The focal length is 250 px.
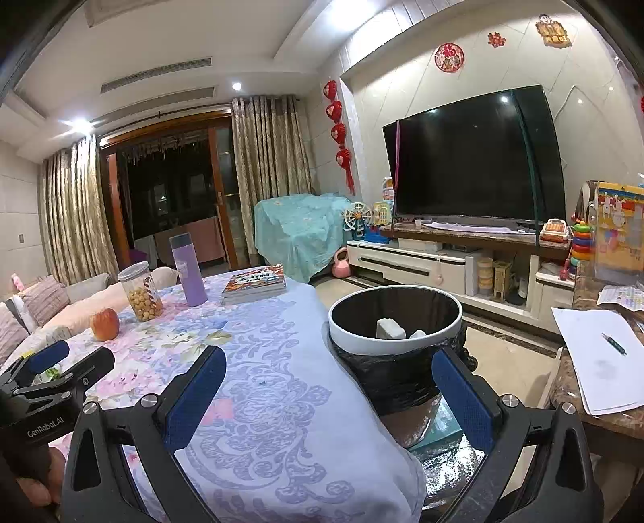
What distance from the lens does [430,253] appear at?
4.774 feet

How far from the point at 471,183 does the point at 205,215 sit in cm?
356.8

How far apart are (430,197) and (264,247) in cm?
174.7

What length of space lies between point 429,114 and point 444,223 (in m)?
0.73

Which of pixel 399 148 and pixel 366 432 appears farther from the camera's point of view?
pixel 399 148

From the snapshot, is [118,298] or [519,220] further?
[118,298]

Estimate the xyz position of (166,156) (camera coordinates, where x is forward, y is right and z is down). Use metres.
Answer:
(2.801, -2.407, -1.794)

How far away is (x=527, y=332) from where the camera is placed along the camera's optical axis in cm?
92.2

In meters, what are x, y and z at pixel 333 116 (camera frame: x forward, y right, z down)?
(2.103, 0.057, -1.607)

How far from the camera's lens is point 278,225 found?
228.8 centimetres

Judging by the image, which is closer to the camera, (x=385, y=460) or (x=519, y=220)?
(x=385, y=460)

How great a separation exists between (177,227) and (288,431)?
399.9 cm

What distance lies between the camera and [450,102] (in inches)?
47.56

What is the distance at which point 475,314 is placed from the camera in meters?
1.21

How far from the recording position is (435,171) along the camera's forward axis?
1.39 m

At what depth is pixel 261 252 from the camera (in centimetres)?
264.2

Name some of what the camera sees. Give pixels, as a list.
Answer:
- bin (396,318)

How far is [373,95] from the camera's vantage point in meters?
1.79
